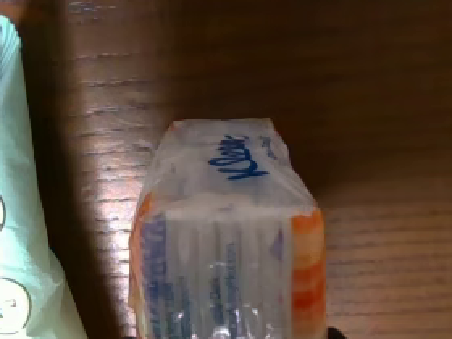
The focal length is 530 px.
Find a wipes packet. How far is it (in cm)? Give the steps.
Pixel: (228, 276)
Edge pixels: (133, 301), (323, 297)
Apparent span = √((323 - 133)² + (301 - 297)²) = 190 px
Real span ≈ 2.6 cm
Depth = focal length × real span / apparent span = 530 × 2.6 / 190 = 7.3 cm
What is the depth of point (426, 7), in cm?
10.7
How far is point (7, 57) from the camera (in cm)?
9.6
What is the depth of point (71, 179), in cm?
12.0
